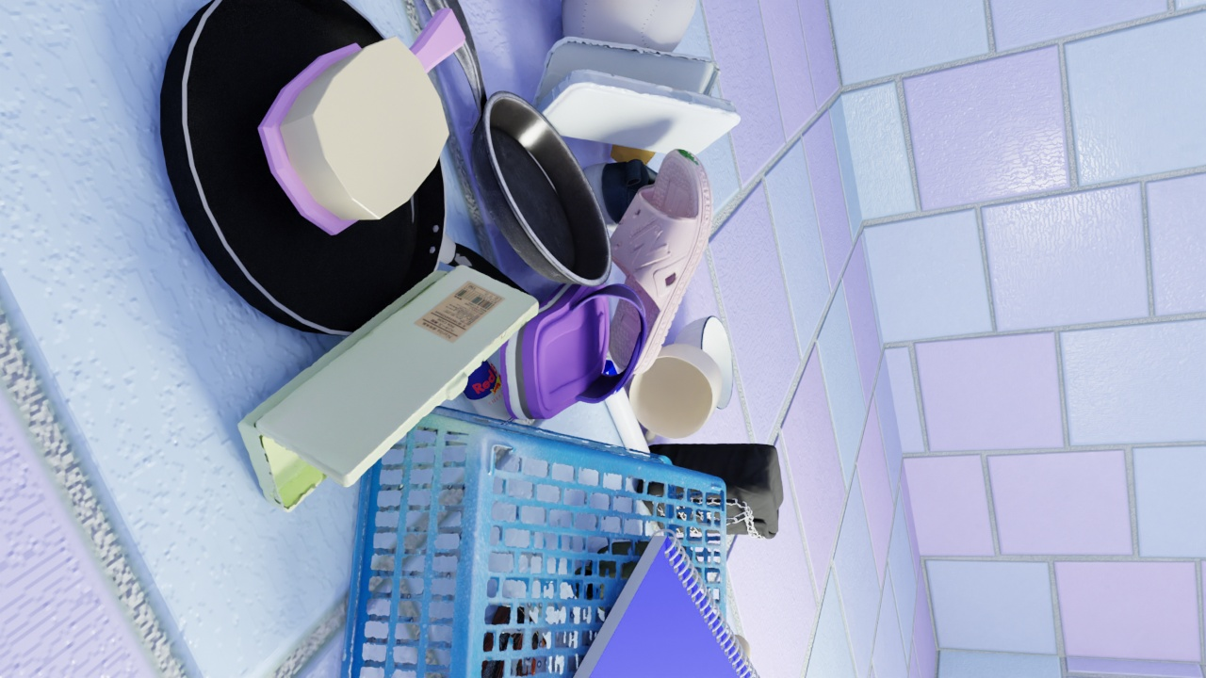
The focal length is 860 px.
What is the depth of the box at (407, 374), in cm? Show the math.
Edges: (263, 496), (524, 292)
Actual span across the view ≈ 20.8 cm
Span in the image = √((524 − 263)² + (496 − 292)²) = 331 px
Depth = focal length × actual span ÷ span in the image = 860 × 20.8 ÷ 331 = 54.0 cm
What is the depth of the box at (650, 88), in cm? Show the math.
Edges: (540, 82), (740, 118)
Actual span across the view ≈ 20.2 cm
Span in the image = √((740 − 540)² + (118 − 82)²) = 203 px
Depth = focal length × actual span ÷ span in the image = 860 × 20.2 ÷ 203 = 85.6 cm
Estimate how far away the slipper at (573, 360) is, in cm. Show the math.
Edges: (499, 350), (642, 350)
Actual span across the view ≈ 12.8 cm
Span in the image = 642 − 499 = 143 px
Depth = focal length × actual span ÷ span in the image = 860 × 12.8 ÷ 143 = 77.0 cm
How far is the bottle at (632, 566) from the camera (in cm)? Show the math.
Edges: (584, 586), (685, 549)
Actual span across the view ≈ 10.7 cm
Span in the image = √((685 − 584)² + (586 − 549)²) = 108 px
Depth = focal length × actual span ÷ span in the image = 860 × 10.7 ÷ 108 = 85.2 cm
